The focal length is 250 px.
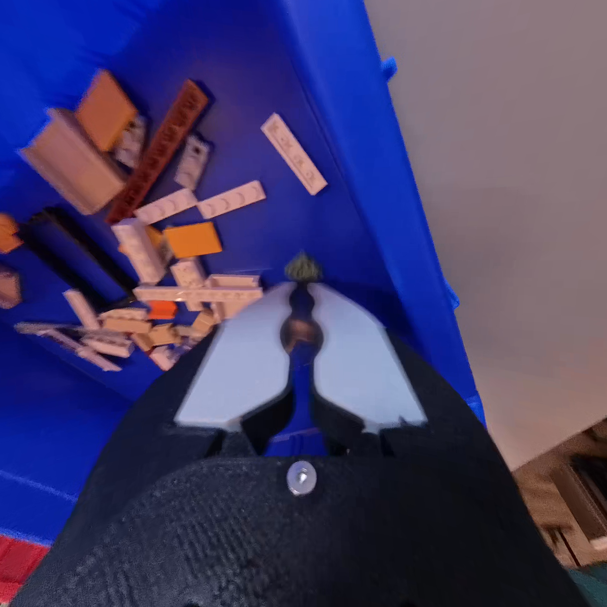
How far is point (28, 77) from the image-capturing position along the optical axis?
0.086 metres

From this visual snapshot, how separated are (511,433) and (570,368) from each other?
0.290 feet

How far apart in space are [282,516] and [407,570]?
0.021 meters

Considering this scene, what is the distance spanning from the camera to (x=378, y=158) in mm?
67

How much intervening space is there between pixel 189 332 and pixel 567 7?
219 mm

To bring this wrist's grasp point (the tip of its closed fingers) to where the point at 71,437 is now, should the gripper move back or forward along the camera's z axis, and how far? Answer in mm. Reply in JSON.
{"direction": "forward", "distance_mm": 59}

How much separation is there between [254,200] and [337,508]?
116 millimetres

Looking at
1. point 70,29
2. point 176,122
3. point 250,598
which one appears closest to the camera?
point 250,598

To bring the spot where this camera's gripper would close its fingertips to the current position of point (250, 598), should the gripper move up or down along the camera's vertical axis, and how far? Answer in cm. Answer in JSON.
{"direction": "down", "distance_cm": 5.2}

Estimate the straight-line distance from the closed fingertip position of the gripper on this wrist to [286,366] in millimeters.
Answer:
71

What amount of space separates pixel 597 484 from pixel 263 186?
8.898 ft

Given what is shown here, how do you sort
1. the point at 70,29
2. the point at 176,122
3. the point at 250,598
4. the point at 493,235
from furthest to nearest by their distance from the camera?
the point at 493,235 > the point at 176,122 > the point at 70,29 > the point at 250,598

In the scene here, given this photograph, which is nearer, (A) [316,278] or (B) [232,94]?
(B) [232,94]

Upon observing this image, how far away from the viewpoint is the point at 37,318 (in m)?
0.185

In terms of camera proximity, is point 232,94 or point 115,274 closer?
point 232,94

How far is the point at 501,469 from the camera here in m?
0.055

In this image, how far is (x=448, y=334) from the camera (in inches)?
3.98

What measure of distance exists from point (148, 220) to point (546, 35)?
0.170 meters

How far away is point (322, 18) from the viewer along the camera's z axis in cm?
5.2

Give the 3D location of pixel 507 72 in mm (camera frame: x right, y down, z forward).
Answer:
(73, -82, 91)

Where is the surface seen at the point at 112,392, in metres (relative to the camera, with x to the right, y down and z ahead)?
(-0.177, 0.082, 0.237)

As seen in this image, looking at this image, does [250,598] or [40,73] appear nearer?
[250,598]

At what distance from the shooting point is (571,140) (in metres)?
0.101

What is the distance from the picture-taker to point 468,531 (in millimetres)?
43

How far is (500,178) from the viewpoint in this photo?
0.364 ft

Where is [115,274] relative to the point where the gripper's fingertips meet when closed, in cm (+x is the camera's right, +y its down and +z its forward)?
(-10.7, -0.7, 0.2)

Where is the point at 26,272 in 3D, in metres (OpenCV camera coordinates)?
(-0.174, -0.019, 0.160)
